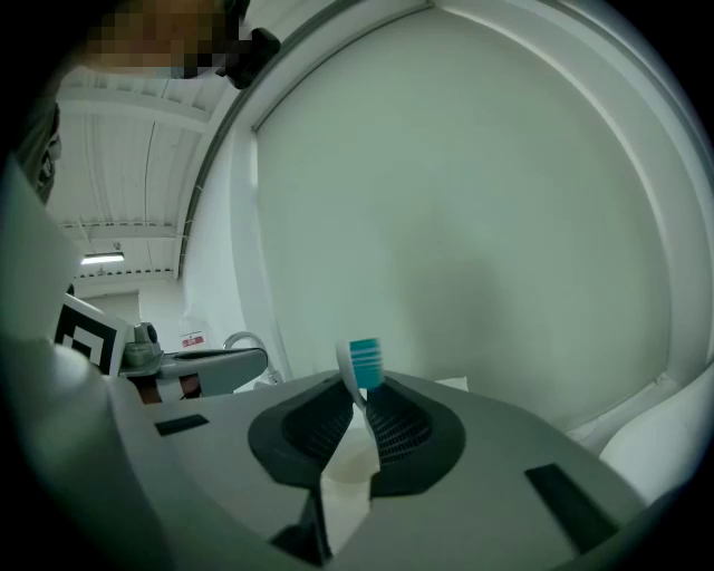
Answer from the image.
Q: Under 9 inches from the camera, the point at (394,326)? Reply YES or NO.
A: NO
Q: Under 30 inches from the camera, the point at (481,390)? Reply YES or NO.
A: YES
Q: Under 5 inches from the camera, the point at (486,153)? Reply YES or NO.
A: NO
